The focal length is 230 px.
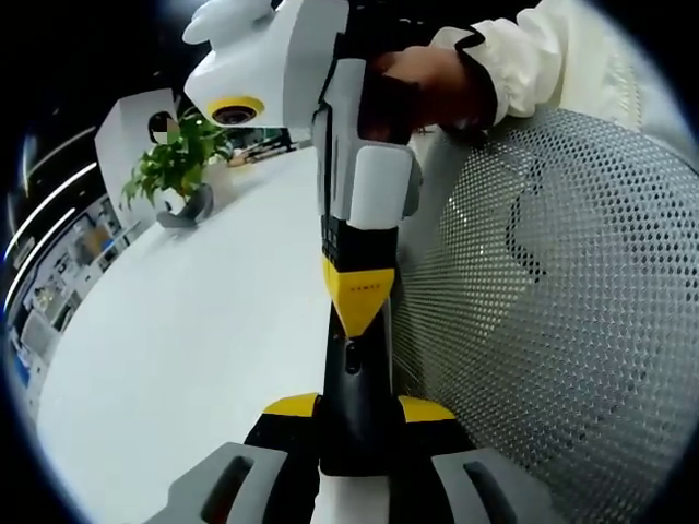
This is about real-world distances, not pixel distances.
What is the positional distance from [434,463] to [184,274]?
0.374m

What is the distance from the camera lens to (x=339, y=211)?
81 mm

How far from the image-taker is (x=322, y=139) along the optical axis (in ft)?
0.339

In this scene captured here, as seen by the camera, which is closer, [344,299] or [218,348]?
[344,299]

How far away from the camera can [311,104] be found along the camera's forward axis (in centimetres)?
8.9

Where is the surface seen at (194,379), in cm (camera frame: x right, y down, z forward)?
(-13.5, 8.1, 13.9)

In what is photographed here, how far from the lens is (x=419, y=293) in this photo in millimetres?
179

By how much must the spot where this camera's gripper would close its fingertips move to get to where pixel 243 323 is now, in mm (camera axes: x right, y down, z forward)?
(-101, -12, 58)

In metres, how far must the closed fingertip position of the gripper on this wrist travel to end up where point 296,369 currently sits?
0.045

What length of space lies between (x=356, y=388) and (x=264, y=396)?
0.228 ft

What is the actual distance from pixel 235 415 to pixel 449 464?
0.133m

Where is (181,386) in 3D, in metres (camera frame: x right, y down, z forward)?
(-0.149, 0.089, 0.133)

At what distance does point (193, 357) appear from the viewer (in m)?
0.157

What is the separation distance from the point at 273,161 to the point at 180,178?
753mm

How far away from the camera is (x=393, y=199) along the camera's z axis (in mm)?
76

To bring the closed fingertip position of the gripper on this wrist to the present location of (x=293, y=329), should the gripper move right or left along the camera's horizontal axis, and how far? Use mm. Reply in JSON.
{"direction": "left", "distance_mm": 50}

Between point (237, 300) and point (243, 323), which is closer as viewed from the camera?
point (243, 323)

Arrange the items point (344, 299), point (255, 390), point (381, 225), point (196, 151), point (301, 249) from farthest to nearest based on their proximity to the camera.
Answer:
point (196, 151)
point (301, 249)
point (255, 390)
point (344, 299)
point (381, 225)

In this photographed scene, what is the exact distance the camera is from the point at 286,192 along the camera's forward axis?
47.0cm

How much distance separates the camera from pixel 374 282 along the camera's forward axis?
10.0 cm

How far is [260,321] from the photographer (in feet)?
0.595

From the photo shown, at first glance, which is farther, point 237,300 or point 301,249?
point 301,249

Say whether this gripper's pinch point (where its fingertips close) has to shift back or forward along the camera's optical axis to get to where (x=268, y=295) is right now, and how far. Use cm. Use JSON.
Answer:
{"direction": "forward", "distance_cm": 8.2}

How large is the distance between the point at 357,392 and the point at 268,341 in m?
0.094

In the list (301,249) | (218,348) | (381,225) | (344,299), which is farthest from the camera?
(301,249)

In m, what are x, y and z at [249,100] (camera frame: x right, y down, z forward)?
(-0.052, -0.084, 0.074)
